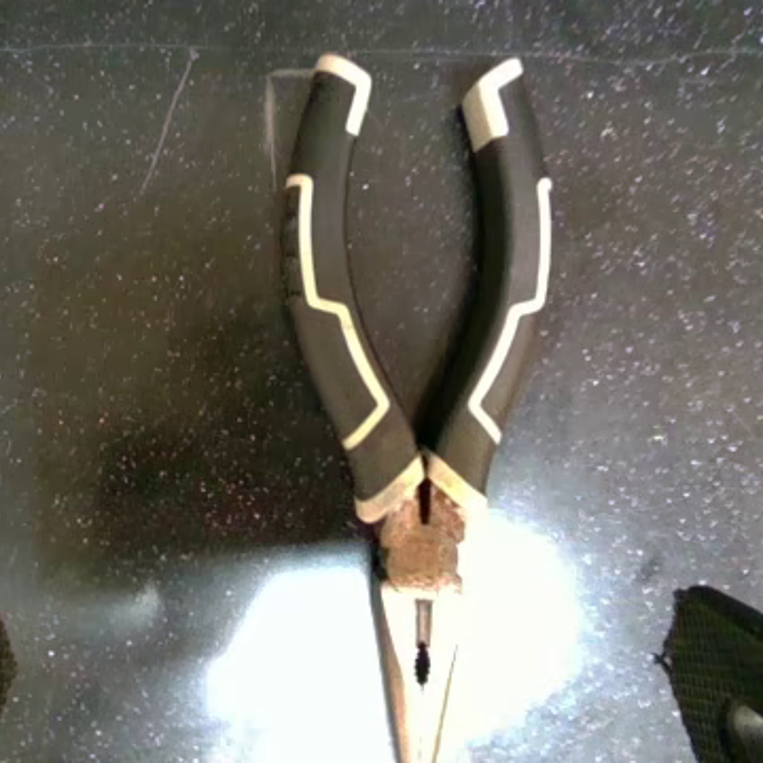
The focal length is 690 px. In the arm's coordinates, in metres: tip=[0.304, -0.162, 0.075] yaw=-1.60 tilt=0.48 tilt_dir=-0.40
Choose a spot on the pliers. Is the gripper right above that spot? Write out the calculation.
Pliers: at (418, 486)
Going straight down, the gripper lands at: (291, 537)
Offset right in the picture ≈ 0.026 m
Offset up in the picture ≈ 0.014 m
Picture right, in the arm's axes = (cos(yaw), sin(yaw)) = (cos(-1.60), sin(-1.60)) = (-0.029, -1.000)
Picture up, in the arm's axes = (-sin(yaw), cos(yaw)) = (1.000, -0.029)
Move = offset right × picture right + offset up × picture up = 0.026 × (-0.029, -1.000) + 0.014 × (1.000, -0.029) = (0.013, -0.026) m
Goal = tip + move = (0.304, -0.162) + (0.013, -0.026) = (0.317, -0.188) m
Length of the move = √(0.013² + (-0.026)²) = 0.029 m
Lined up (within 0.02 m)? 0.029 ≥ 0.02, so no
